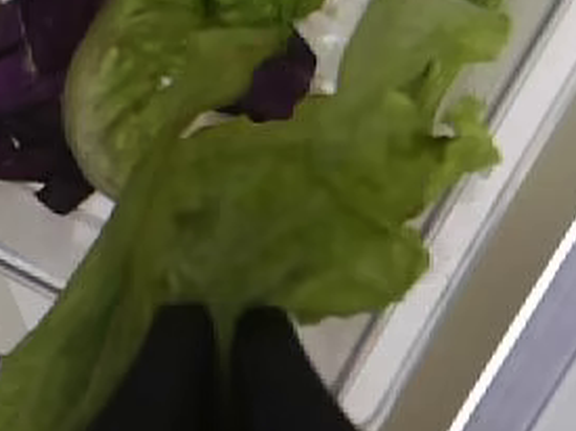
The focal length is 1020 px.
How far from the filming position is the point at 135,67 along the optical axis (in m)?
0.25

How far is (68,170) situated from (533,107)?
4.84 inches

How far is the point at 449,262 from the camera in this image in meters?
0.28

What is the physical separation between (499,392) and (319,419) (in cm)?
20.5

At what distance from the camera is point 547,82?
271mm

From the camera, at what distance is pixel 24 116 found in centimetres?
25.7

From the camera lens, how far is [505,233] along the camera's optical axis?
10.93 inches

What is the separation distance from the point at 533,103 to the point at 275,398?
0.634ft

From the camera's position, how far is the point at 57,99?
0.26 meters

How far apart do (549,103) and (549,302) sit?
0.176 ft

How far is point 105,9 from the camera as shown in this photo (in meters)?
0.25

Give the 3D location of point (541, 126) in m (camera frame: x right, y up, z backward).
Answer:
(0.067, 0.024, -0.273)

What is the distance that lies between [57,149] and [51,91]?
1.6 cm

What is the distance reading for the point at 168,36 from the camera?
24.7cm

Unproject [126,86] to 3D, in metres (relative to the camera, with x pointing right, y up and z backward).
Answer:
(-0.040, 0.032, -0.250)

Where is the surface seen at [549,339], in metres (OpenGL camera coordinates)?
(0.070, -0.033, -0.286)

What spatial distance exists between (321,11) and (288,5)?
0.01 meters

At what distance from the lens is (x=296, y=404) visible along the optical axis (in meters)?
0.10
